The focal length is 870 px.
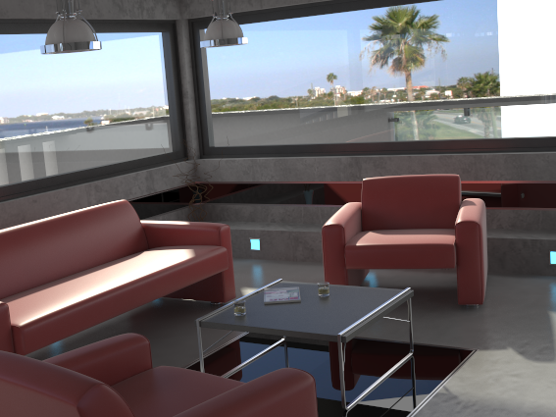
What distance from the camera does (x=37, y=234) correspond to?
6277mm

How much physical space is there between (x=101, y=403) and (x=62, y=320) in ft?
8.19

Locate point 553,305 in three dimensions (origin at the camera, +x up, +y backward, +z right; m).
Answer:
(-0.70, -6.47, 1.99)

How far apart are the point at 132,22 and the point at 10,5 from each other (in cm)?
169

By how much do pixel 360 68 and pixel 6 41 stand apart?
3.32 metres

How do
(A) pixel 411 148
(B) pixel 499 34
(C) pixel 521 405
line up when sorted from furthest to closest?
(A) pixel 411 148 > (B) pixel 499 34 > (C) pixel 521 405

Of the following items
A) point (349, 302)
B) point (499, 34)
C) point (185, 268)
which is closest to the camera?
point (349, 302)

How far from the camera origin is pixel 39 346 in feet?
16.7

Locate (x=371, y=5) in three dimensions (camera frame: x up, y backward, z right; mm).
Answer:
(1899, -8223, 866)

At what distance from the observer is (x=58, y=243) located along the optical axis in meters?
6.40

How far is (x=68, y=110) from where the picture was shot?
7874 millimetres

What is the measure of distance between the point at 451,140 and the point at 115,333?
3.58m

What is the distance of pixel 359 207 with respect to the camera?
736cm

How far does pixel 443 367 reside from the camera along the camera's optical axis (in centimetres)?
534

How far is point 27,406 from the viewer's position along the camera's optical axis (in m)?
3.04

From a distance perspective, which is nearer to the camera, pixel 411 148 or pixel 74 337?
pixel 74 337

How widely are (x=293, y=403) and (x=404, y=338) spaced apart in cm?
269

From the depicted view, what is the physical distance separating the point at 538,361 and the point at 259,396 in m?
2.67

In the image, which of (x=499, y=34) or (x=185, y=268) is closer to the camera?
(x=185, y=268)

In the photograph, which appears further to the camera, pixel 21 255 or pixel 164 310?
pixel 164 310

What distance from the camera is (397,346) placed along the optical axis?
19.0 ft

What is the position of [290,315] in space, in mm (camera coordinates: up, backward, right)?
(-631, -5149, 73)

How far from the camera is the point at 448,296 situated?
6.89 meters
